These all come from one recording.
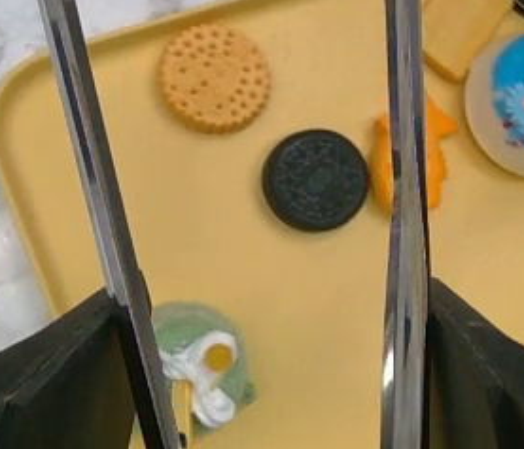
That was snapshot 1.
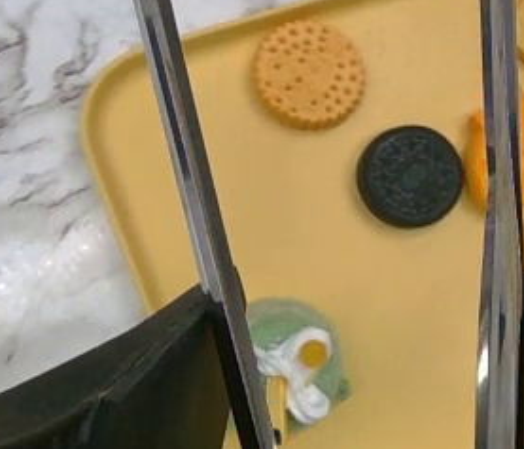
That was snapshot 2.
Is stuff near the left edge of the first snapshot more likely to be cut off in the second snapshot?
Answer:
No.
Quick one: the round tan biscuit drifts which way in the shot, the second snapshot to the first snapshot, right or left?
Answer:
Left.
